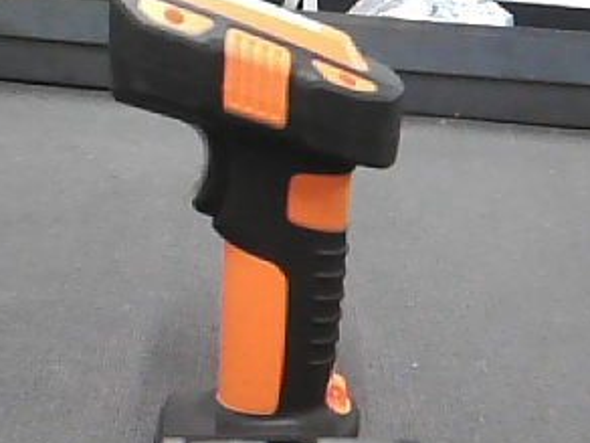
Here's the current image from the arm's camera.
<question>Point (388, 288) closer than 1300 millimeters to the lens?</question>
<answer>yes</answer>
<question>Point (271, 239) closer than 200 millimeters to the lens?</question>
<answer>no</answer>
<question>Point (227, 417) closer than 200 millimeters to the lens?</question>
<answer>no</answer>
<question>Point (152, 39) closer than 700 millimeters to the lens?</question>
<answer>yes</answer>
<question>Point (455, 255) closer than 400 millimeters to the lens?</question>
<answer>no</answer>
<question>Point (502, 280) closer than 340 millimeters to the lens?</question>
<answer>no</answer>
